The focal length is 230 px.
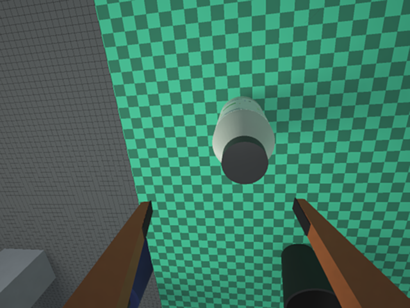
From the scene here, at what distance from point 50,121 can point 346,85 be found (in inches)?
49.28

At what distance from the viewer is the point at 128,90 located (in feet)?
0.90

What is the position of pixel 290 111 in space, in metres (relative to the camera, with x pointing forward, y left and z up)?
(0.259, -0.097, 0.048)

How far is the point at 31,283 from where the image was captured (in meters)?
1.36

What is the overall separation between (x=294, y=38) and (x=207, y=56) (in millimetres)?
91

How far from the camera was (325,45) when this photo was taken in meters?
0.23

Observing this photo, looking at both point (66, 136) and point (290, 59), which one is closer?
point (290, 59)

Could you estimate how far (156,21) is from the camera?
9.53 inches

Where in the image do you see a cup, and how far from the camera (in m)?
[305,278], 0.263 m

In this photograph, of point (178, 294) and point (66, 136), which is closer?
point (178, 294)

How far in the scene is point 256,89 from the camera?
0.25 m

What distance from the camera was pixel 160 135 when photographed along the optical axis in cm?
29.0

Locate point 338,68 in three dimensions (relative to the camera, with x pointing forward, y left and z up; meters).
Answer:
(0.236, -0.139, 0.088)

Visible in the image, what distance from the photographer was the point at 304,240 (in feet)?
1.05

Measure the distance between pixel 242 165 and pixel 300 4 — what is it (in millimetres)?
182

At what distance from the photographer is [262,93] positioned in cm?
25.5

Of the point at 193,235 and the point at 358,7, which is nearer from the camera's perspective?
the point at 358,7

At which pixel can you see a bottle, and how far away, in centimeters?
(243, 147), 14.3 centimeters

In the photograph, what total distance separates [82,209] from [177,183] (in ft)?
3.95
